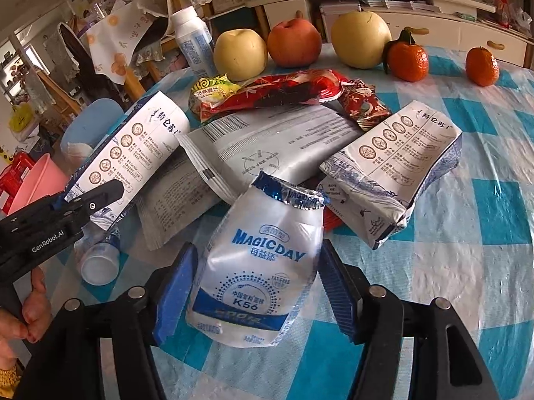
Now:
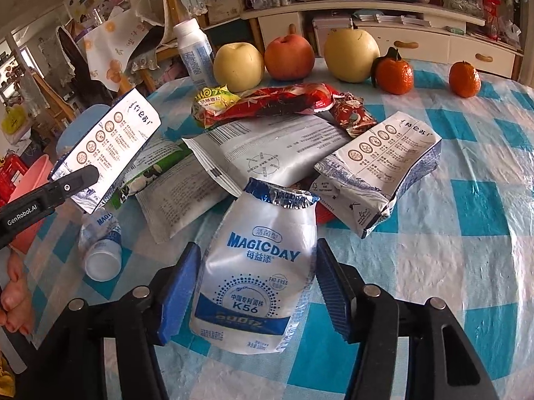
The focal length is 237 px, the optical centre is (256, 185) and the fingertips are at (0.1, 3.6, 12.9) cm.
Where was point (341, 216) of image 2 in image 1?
[349, 222]
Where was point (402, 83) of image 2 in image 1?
[416, 69]
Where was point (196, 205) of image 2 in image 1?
[191, 208]
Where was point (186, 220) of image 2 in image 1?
[180, 225]
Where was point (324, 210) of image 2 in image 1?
[331, 215]
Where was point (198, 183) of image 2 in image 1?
[192, 184]
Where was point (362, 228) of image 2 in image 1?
[373, 239]
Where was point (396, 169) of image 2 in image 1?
[414, 168]
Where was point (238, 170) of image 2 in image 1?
[232, 171]
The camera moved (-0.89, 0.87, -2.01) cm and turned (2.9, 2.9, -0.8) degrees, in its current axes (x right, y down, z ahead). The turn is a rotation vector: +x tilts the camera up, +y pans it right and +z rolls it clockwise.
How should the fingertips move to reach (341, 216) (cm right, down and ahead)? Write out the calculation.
In image 1: (349, 222)
Lens distortion: small
Without the rotation = (349, 222) rotated by (-2.9, -2.9, 0.8) degrees = (336, 235)
Disparity in y = 235 - 216 = 19 px
Pixels from centre = 235 - 185 = 50 px
Depth = (focal length × move down - pixels from centre × move ahead) / disparity = (237 × 0.87 - 50 × (-2.01)) / 19 = (206.19 - (-100.5)) / 19 = 306.69 / 19 = 16.1 cm
Right of the camera ≈ 6.1 cm
Down from the camera ≈ 2.2 cm
From the fingertips = (right, down, depth) - fingertips = (6.1, 2.2, 16.1) - (0.1, 3.6, 12.9) = (6.0, -1.4, 3.2) cm
Would the fingertips close on that exact spot? no
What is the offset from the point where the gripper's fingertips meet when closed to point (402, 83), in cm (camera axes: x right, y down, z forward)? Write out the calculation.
In image 1: (416, 69)
Lens distortion: too large to triangulate
Depth by eye ≈ 23.1 cm
Right of the camera ≈ 18.1 cm
Down from the camera ≈ -12.6 cm
From the fingertips = (right, down, depth) - fingertips = (18.1, -12.6, 23.1) - (0.1, 3.6, 12.9) = (18.0, -16.2, 10.2) cm
Would the fingertips close on that exact spot? no
